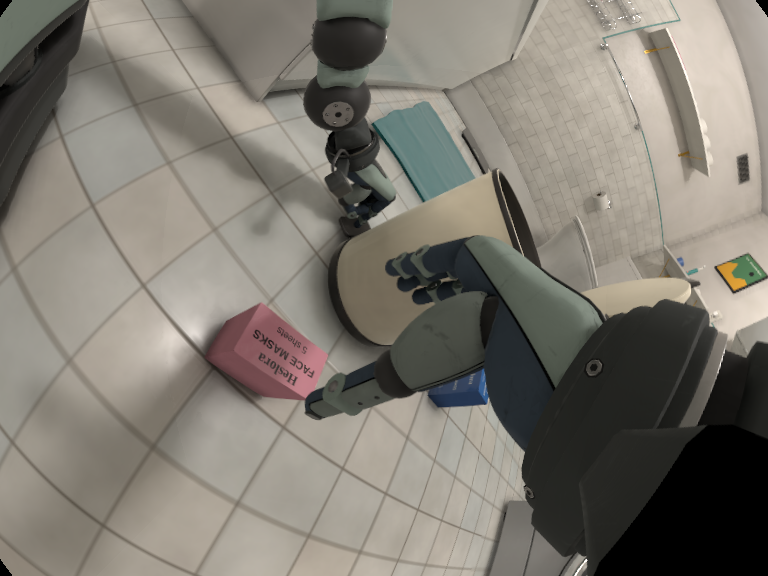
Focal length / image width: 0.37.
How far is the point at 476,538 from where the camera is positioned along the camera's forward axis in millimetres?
488

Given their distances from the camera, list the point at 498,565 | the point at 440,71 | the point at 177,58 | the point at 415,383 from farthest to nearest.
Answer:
the point at 440,71
the point at 498,565
the point at 177,58
the point at 415,383

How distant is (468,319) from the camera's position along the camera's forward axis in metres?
0.077

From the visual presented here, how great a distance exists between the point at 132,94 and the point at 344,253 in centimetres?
36.1

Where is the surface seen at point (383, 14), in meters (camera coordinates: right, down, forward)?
(0.000, -0.217, 0.150)

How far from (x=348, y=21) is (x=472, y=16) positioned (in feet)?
1.514

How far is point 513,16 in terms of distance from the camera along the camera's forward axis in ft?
1.415

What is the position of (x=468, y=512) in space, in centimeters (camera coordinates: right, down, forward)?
(19.5, 51.7, 48.9)

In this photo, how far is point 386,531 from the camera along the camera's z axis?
0.312 metres

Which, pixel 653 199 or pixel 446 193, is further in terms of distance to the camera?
pixel 653 199

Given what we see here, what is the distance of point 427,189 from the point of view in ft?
2.364

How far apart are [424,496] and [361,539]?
0.520 feet

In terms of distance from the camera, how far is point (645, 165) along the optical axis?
124.1cm

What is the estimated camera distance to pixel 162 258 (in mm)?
210

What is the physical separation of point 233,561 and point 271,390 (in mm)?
199

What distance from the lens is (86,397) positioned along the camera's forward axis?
0.123m

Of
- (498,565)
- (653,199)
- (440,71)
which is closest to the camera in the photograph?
(498,565)

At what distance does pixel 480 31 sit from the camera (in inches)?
19.38

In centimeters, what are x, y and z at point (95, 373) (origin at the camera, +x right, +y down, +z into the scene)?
(-23.3, 6.9, 13.6)

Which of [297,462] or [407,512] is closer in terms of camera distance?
[297,462]

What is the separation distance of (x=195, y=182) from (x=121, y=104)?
152 mm

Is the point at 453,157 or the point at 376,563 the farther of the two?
the point at 453,157

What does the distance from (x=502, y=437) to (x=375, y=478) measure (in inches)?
22.69
